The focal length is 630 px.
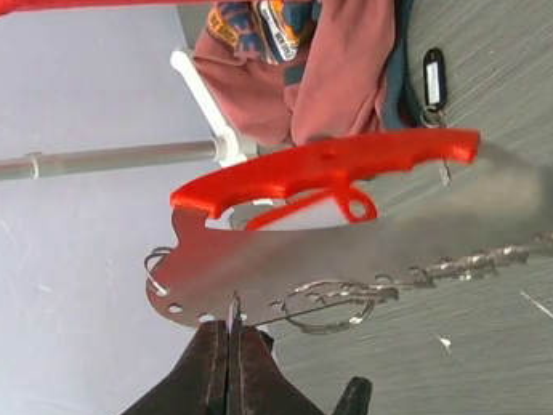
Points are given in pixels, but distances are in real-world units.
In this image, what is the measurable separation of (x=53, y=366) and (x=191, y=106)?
41.6 centimetres

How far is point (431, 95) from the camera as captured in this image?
500 millimetres

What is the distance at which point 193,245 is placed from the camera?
170 mm

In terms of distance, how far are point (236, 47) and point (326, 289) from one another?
460 millimetres

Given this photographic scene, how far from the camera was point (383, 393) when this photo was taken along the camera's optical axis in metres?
0.616

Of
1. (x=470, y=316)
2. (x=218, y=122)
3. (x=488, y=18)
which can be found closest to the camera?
(x=488, y=18)

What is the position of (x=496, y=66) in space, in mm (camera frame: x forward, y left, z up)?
(451, -150, 96)

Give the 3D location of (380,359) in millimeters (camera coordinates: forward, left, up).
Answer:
(614, -102, -150)

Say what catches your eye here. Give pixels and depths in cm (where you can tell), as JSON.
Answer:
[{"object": "keyring", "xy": [337, 292]}, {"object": "red plastic clip", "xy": [327, 173], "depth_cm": 19.9}]

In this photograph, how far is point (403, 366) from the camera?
1.920 feet

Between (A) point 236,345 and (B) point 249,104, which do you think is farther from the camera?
(B) point 249,104

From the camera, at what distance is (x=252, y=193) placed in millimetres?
185

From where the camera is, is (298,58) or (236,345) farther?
(298,58)

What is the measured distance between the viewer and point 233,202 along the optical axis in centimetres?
18.2

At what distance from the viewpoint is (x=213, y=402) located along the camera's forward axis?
0.305 ft

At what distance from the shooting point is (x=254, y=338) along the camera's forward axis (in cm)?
13.0

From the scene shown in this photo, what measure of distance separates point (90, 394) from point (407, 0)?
567mm

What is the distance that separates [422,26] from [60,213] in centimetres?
51.3
